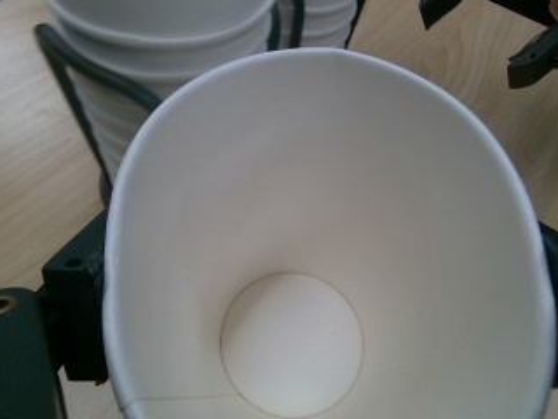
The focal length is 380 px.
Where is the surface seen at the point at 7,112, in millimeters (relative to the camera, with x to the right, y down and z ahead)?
(-203, -73, 275)

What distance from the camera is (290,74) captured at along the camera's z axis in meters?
0.089

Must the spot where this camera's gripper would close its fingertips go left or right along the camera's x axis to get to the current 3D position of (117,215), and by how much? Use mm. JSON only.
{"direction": "left", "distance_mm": 37}

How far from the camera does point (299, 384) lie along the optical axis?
0.443ft

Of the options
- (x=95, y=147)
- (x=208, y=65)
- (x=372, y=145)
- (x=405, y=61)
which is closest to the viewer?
(x=372, y=145)

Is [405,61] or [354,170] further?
[405,61]

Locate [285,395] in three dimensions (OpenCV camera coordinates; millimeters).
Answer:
(2, 65, 133)

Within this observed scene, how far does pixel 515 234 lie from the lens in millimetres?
75

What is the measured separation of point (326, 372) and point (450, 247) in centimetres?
7.2

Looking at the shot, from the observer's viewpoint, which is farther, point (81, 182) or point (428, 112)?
point (81, 182)

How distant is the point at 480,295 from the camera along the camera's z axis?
0.081 m

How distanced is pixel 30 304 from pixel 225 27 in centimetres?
10.7

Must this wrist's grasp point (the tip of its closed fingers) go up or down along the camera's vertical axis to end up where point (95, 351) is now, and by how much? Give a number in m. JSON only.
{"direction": "down", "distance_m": 0.025}

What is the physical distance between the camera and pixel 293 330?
149 mm

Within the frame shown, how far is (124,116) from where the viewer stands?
15.3 centimetres

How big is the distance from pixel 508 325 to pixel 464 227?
0.022 metres

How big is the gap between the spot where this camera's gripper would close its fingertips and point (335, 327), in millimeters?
57

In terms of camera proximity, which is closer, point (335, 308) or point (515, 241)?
point (515, 241)

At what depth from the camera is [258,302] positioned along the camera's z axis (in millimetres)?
156

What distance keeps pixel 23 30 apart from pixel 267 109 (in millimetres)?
355

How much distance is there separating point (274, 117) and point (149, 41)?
59 millimetres

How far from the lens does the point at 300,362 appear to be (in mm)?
141

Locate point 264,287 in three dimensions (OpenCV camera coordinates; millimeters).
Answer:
(-6, 33, 159)

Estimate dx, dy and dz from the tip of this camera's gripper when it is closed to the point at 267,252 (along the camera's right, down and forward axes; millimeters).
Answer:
(-11, 14, 31)

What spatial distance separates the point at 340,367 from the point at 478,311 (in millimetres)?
68

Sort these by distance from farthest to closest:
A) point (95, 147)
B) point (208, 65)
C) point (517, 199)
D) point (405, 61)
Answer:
point (405, 61) > point (95, 147) > point (208, 65) > point (517, 199)

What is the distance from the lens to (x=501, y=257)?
0.078 metres
